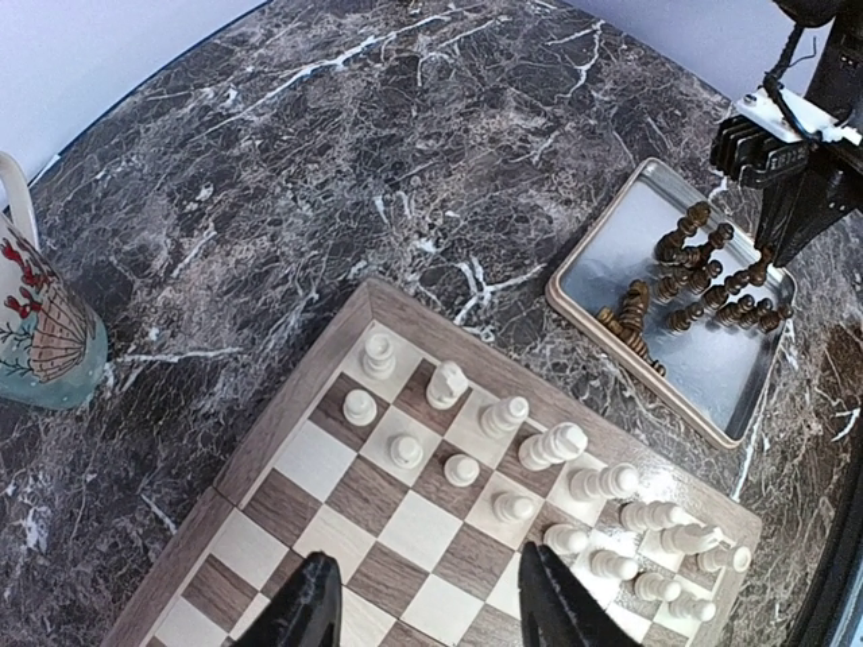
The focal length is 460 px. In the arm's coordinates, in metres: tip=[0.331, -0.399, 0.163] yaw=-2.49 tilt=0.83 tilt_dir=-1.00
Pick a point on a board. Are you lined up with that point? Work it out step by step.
Board: pixel (421, 546)
Where the gripper would land if lowered vertically: (407, 541)
Offset right in the image ≈ 0.007 m
Offset up in the image ≈ -0.003 m
Image right, in the arm's axes = (cos(yaw), sin(yaw)) = (cos(-2.49), sin(-2.49)) = (-0.795, -0.606)
Image up, in the arm's axes = (-sin(yaw), cos(yaw)) = (0.606, -0.795)
Move = offset right × image right + offset up × image up = 0.007 × (-0.795, -0.606) + (-0.003) × (0.606, -0.795) = (-0.007, -0.002) m
Goal = tip + move = (0.331, -0.399) + (-0.007, -0.002) = (0.324, -0.401) m
Distance to move = √((-0.007)² + (-0.002)²) = 0.007 m
Lined up (within 0.02 m)? 0.007 < 0.02, so yes
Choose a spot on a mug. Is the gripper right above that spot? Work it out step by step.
Mug: pixel (51, 336)
Where the gripper would land if lowered vertically: (407, 541)
Offset right in the image ≈ -0.188 m
Offset up in the image ≈ 0.085 m
Image right, in the arm's axes = (cos(yaw), sin(yaw)) = (cos(-2.49), sin(-2.49)) = (-0.795, -0.606)
Image up, in the arm's axes = (-sin(yaw), cos(yaw)) = (0.606, -0.795)
Move = offset right × image right + offset up × image up = -0.188 × (-0.795, -0.606) + 0.085 × (0.606, -0.795) = (0.201, 0.046) m
Goal = tip + move = (0.331, -0.399) + (0.201, 0.046) = (0.532, -0.353) m
Distance to move = √(0.201² + 0.046²) = 0.206 m
Lined up (within 0.02 m)? 0.206 ≥ 0.02, so no
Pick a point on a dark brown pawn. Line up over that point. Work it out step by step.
Dark brown pawn: pixel (730, 313)
Where the gripper would land if lowered vertically: (407, 541)
Offset right in the image ≈ 0.234 m
Offset up in the image ≈ 0.130 m
Image right, in the arm's axes = (cos(yaw), sin(yaw)) = (cos(-2.49), sin(-2.49)) = (-0.795, -0.606)
Image up, in the arm's axes = (-sin(yaw), cos(yaw)) = (0.606, -0.795)
Move = offset right × image right + offset up × image up = 0.234 × (-0.795, -0.606) + 0.130 × (0.606, -0.795) = (-0.107, -0.245) m
Goal = tip + move = (0.331, -0.399) + (-0.107, -0.245) = (0.224, -0.644) m
Distance to move = √((-0.107)² + (-0.245)²) = 0.267 m
Already lined up (within 0.02 m)? 0.267 ≥ 0.02, so no
